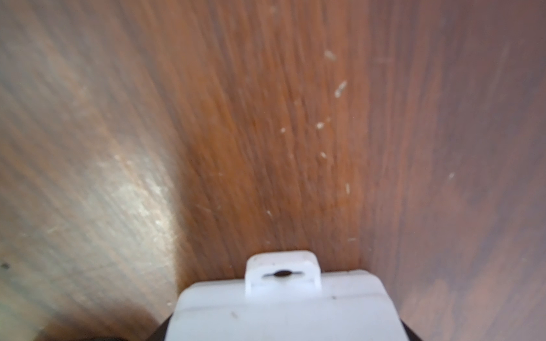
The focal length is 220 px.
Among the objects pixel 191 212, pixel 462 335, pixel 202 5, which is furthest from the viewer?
pixel 462 335

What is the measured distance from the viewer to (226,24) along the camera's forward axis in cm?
4.4

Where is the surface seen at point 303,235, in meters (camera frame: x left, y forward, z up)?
(-0.010, 0.069, -0.020)

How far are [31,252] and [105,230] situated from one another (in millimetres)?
27

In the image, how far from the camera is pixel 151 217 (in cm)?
6.5

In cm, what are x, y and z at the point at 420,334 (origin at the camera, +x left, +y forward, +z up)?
(-8.6, 12.1, -8.9)

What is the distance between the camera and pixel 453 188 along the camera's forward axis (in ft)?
0.221

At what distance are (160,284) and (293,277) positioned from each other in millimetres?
51

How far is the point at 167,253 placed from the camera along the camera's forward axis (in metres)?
0.073

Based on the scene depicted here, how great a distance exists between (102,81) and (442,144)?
8.5cm

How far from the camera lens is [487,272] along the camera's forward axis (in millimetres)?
92

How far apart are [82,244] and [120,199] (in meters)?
0.024

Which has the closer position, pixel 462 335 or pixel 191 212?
pixel 191 212

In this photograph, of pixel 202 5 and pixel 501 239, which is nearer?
pixel 202 5

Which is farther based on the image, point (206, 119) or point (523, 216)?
point (523, 216)

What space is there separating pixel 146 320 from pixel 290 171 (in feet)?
0.304

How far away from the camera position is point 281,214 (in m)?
0.065

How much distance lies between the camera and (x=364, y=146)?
5.7cm

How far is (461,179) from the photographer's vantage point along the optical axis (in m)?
0.066

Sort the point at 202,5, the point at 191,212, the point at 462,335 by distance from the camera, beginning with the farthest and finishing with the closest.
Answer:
the point at 462,335 > the point at 191,212 > the point at 202,5

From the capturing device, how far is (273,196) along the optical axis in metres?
0.062

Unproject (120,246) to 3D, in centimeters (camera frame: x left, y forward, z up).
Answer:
(4.9, 7.0, -2.3)
